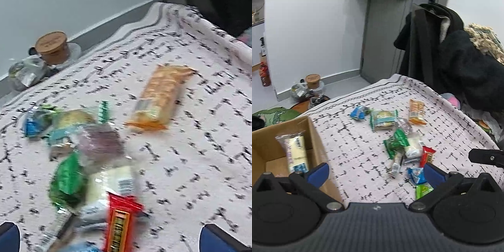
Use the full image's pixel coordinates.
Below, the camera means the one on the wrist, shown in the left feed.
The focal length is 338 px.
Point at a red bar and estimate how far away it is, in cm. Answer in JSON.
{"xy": [121, 225], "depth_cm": 27.6}
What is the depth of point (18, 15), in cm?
131.9
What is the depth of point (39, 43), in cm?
133.0
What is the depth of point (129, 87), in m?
0.43
